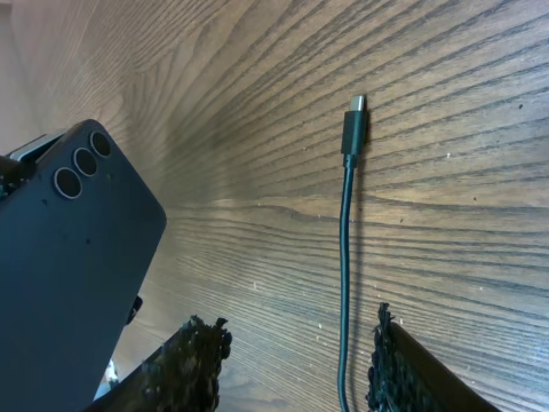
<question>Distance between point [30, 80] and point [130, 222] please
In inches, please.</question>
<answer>approximately 27.7 inches</answer>
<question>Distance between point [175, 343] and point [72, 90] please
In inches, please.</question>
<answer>approximately 21.8 inches</answer>
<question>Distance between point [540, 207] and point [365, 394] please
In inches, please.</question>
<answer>approximately 6.0 inches</answer>
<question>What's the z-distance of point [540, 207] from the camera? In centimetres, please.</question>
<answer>approximately 12.3 centimetres</answer>
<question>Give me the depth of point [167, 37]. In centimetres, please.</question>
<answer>approximately 29.3 centimetres</answer>
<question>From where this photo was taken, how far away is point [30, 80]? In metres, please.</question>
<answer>approximately 0.736 metres</answer>
